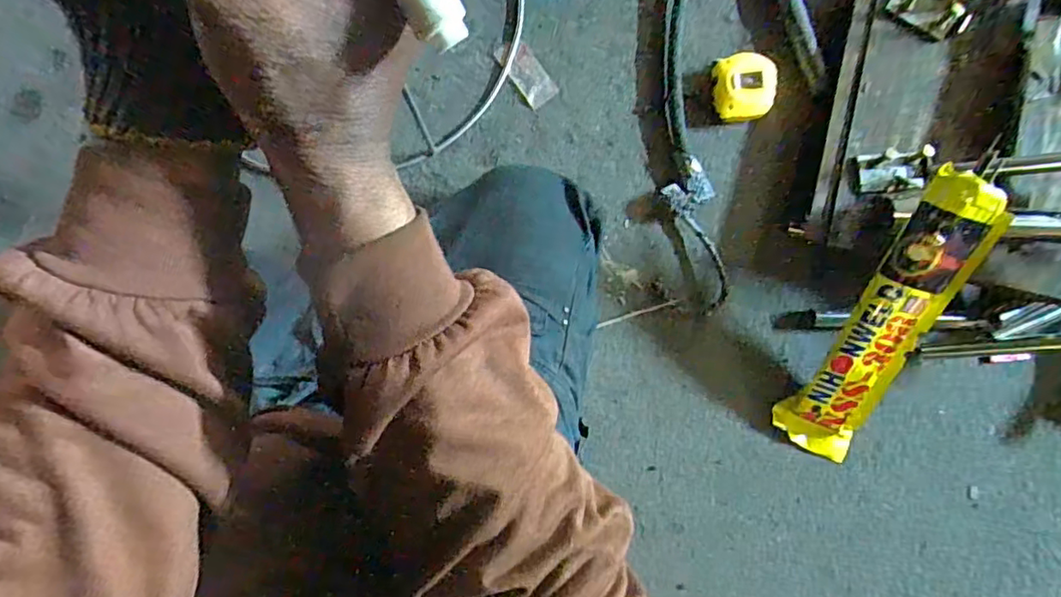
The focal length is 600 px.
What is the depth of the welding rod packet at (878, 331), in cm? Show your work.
Edge pixels: (985, 178), (796, 445)
Physical size ≈ 33.0 cm
Apparent size = sqrt((985 - 796)^2 + (445 - 178)^2) = 327 px
Depth = focal length * physical size / apparent size = 600 * 33.0 / 327 = 60.6 cm
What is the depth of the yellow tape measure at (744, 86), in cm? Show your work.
Edge pixels: (744, 51), (744, 122)
Physical size ≈ 8.1 cm
Apparent size = 122 - 51 = 71 px
Depth = focal length * physical size / apparent size = 600 * 8.1 / 71 = 68.5 cm
